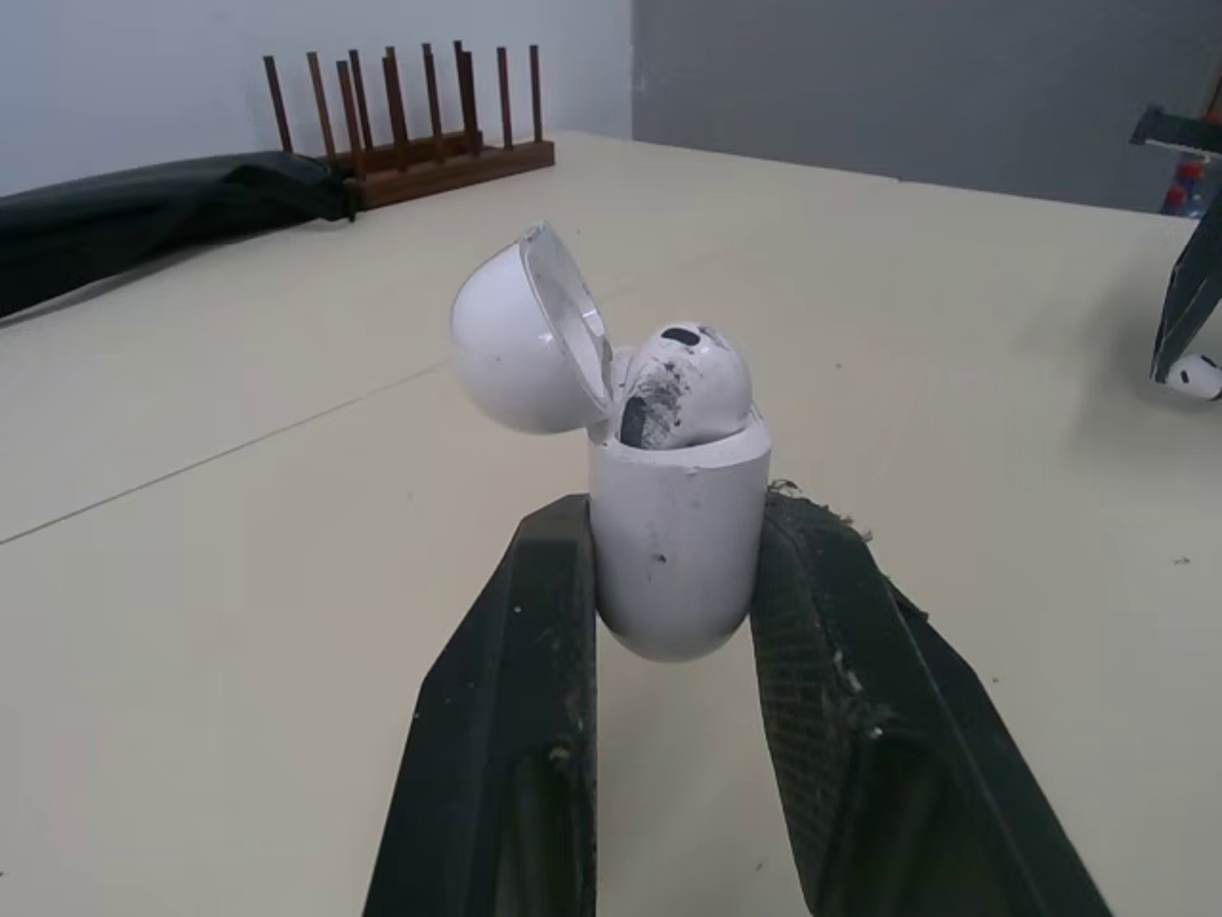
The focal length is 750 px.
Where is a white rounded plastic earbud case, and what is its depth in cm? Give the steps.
Location: (676, 495)
Opposite edges: (520, 239), (746, 611)
Apparent span = √((746 − 520)² + (611 − 239)²) = 435 px
True span ≈ 4.8 cm
Distance from the camera = focal length × true span / apparent span = 750 × 4.8 / 435 = 8.3 cm
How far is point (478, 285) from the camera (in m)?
0.077
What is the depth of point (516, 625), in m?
0.068
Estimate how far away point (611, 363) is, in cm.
8.2
